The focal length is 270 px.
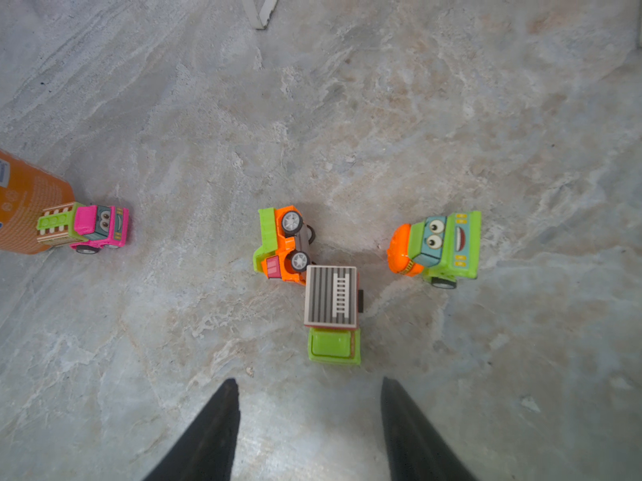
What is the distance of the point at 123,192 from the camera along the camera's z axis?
0.729 feet

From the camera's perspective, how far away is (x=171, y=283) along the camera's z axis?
19.3 cm

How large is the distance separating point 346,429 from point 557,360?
117 millimetres

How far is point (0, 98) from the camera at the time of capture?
11.33 inches

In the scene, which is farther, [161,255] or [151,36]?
[151,36]

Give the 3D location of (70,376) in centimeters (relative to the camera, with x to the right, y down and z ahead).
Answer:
(-18.2, 9.3, 18.7)

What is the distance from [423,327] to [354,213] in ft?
0.259

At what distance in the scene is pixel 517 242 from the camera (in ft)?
0.538

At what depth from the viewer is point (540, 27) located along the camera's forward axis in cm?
19.9

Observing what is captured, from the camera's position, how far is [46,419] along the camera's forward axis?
0.597ft

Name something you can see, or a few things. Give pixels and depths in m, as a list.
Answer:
- pink-cab truck (90,227): 0.184 m
- green mixer truck (438,248): 0.128 m
- orange-and-green truck (281,244): 0.160 m
- green ladder truck (333,317): 0.134 m

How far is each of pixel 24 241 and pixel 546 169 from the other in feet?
1.184

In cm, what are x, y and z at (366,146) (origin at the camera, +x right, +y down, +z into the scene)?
(3.2, -6.3, 19.7)

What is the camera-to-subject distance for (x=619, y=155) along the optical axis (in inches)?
6.61

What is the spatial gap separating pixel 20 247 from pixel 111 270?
65 mm

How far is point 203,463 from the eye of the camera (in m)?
0.064

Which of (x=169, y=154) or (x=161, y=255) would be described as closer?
(x=161, y=255)

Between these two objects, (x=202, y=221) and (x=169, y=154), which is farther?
(x=169, y=154)
